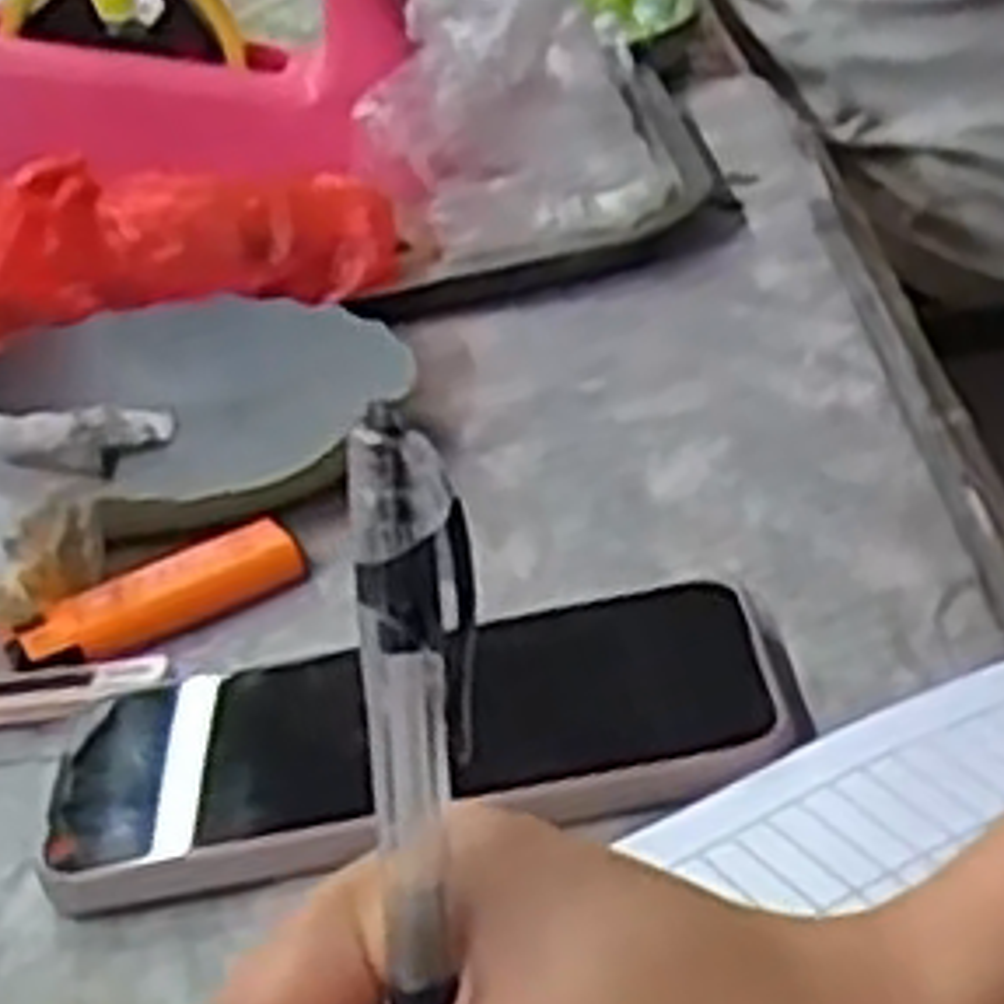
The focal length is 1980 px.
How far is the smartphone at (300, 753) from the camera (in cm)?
44.8
